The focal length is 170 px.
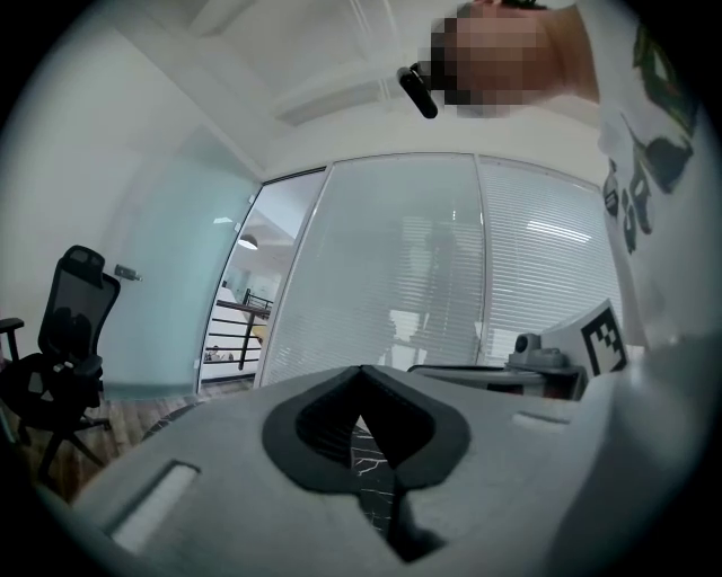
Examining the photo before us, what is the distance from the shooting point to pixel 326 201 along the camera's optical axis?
1.126 metres

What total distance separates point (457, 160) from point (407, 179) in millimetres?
387

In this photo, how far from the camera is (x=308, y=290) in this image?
0.964 metres

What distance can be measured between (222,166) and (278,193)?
645 mm

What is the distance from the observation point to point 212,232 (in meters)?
1.199

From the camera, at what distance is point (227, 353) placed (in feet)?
5.641

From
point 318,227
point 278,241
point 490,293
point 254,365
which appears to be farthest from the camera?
point 278,241

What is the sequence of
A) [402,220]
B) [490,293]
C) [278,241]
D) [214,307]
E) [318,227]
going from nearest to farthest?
[490,293] < [402,220] < [318,227] < [214,307] < [278,241]

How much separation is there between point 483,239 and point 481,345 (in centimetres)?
51.3

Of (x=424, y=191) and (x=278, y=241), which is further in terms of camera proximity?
(x=278, y=241)

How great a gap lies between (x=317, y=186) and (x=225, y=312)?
1.734 meters

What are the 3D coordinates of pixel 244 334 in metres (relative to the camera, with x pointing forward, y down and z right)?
(1.924, 0.621, -1.531)

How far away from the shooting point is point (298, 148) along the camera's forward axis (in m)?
1.436

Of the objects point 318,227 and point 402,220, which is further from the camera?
point 318,227

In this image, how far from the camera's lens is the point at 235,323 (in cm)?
180.5

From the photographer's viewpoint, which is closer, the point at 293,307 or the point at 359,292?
the point at 359,292

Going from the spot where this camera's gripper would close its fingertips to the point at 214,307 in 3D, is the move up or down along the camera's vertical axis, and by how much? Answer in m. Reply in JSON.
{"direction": "down", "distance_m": 0.142}

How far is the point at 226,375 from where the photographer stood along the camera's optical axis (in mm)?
1619

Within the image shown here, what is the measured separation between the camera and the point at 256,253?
8.685ft

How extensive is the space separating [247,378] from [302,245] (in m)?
2.012

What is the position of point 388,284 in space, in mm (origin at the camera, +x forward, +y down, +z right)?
(829, -11, 133)

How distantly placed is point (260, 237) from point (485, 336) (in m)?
3.164

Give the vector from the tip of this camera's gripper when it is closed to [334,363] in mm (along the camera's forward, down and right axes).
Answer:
(694, 332, -144)

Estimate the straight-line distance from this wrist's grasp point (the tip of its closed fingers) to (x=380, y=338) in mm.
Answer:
692

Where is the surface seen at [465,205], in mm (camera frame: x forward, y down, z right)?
(806, -451, 574)

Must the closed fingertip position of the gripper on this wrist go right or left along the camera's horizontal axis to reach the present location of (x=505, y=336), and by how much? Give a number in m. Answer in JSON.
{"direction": "right", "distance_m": 0.618}

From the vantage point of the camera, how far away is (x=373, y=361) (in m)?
0.751
